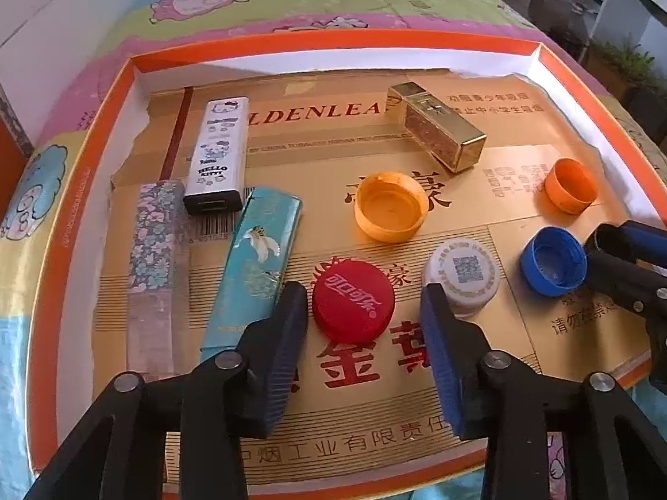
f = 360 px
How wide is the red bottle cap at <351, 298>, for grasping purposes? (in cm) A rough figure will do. Around 3 centimeters.
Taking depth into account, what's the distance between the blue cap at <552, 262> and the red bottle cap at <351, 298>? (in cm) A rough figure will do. Around 9 centimeters.
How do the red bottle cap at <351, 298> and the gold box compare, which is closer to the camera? The red bottle cap.
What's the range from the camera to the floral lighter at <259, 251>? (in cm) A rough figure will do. Around 12 centimeters.
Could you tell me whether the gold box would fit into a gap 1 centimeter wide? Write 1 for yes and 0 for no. 0
